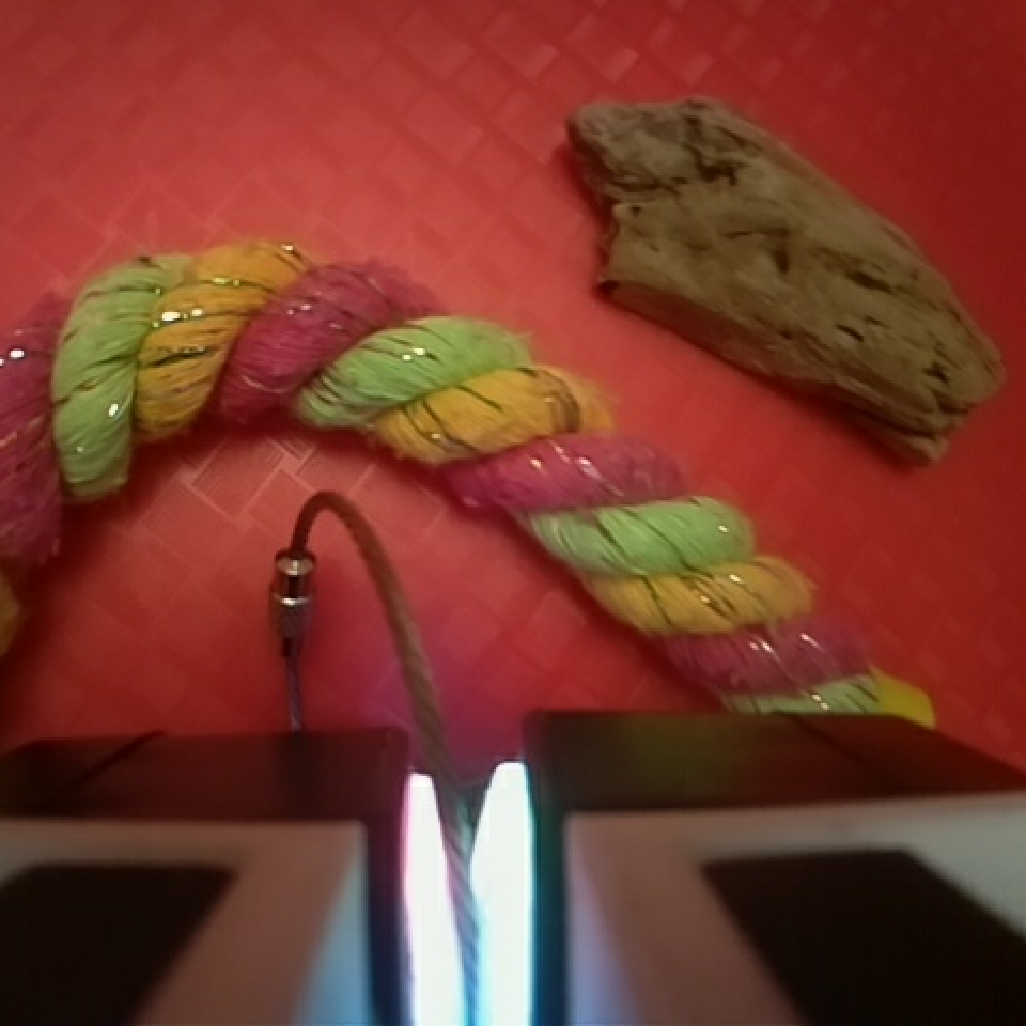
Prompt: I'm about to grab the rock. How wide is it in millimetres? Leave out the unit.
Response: 23

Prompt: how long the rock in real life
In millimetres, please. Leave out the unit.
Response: 61

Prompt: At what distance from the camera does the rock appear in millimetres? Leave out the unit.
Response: 81

